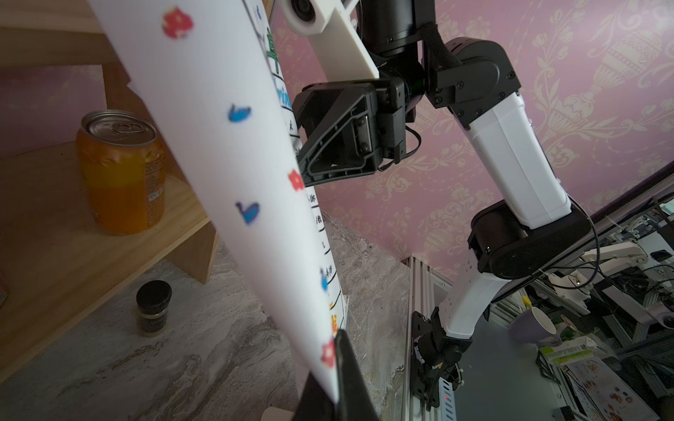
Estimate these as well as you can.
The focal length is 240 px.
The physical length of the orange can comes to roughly 121 mm.
